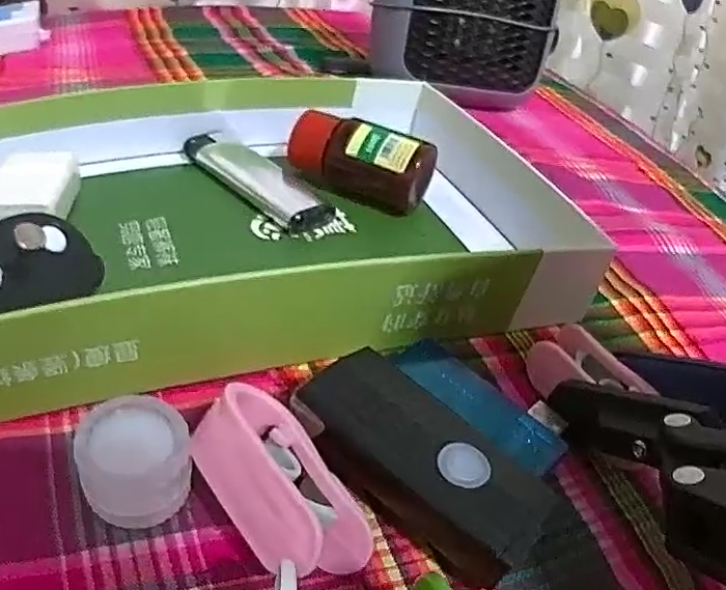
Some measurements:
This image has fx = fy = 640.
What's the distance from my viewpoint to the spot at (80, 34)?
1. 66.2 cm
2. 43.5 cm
2
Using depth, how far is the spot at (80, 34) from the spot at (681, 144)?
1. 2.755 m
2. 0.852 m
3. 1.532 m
2
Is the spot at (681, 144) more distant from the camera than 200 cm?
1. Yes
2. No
2
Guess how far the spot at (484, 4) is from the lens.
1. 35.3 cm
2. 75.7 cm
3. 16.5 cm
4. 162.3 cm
1
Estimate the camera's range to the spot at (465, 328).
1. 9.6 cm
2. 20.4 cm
2
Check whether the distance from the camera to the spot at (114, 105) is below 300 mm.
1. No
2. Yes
2
